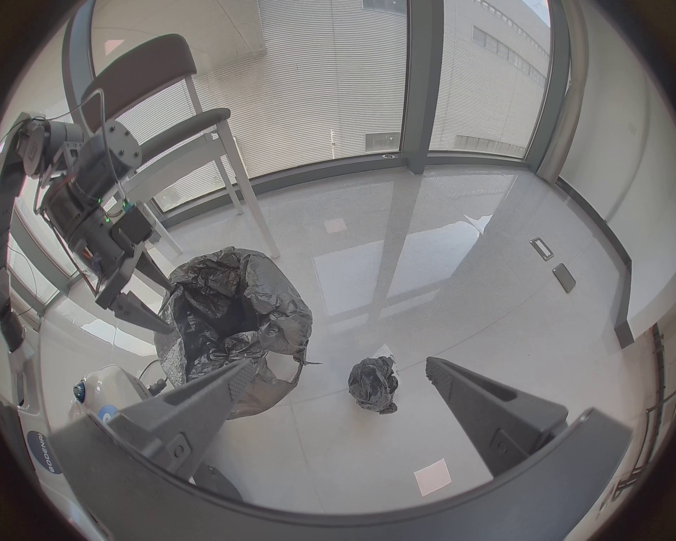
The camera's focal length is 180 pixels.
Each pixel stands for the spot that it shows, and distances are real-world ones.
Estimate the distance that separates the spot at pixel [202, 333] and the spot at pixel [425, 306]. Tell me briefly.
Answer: 52.5 cm
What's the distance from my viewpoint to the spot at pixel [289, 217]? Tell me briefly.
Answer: Looks like 71.9 cm.
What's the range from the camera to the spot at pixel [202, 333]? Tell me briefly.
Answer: Depth: 28.6 cm.
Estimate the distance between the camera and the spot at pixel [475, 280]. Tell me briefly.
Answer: Its depth is about 49.0 cm.
